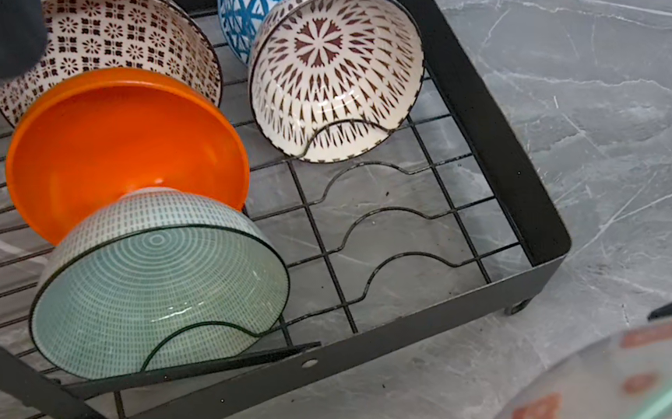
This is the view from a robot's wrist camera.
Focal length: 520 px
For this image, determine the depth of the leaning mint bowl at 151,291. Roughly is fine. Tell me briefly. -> Somewhere near 0.29 m.
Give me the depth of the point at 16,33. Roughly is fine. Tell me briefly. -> 0.11 m or so.
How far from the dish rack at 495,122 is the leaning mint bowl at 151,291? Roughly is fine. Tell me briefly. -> Looks like 0.22 m.
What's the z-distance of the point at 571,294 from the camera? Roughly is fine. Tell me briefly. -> Somewhere near 0.34 m.
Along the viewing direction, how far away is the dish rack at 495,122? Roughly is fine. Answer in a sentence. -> I'd estimate 0.33 m.
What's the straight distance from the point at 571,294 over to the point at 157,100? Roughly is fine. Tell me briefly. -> About 0.28 m.
